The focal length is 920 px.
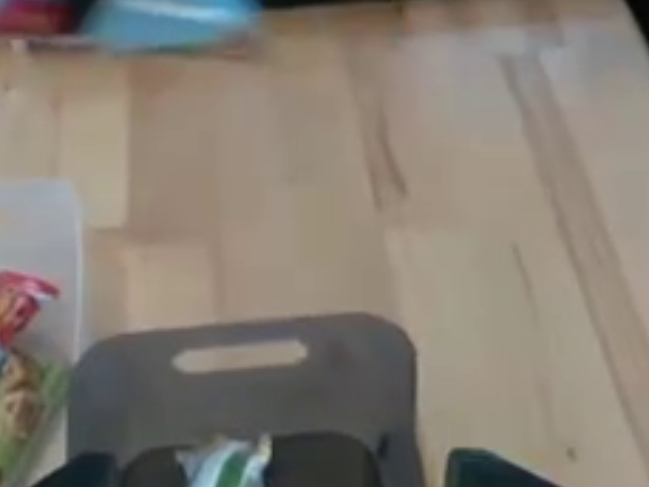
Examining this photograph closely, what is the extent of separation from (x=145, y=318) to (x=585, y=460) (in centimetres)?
22.6

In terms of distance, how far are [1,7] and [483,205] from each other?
337mm

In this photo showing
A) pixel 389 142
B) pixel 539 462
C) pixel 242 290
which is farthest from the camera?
pixel 389 142

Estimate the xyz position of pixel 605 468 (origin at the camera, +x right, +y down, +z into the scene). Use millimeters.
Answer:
(126, 104, 437)

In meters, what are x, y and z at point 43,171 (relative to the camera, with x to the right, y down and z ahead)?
(-0.173, -0.045, 0.553)

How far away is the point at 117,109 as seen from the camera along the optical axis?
1.937ft

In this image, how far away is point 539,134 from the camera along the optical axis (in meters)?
0.583

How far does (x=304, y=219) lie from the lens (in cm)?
53.2

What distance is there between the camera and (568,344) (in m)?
0.482

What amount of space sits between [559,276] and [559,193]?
0.198ft

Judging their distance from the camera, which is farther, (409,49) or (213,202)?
(409,49)

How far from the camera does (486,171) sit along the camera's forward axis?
22.10 inches

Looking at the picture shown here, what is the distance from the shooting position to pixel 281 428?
1.411 ft

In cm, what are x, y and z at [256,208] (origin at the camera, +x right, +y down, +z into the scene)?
(-4.1, -2.0, 53.6)

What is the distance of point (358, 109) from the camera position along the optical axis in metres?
0.596

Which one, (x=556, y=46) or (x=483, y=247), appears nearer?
(x=483, y=247)

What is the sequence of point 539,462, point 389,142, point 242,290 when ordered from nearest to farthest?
point 539,462 < point 242,290 < point 389,142

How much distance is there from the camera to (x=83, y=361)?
14.34 inches

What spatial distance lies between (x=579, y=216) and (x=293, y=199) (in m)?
0.157

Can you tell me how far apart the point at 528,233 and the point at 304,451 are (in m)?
0.187

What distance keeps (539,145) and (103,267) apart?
0.267m

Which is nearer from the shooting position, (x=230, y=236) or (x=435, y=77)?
(x=230, y=236)

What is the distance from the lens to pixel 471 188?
552 mm
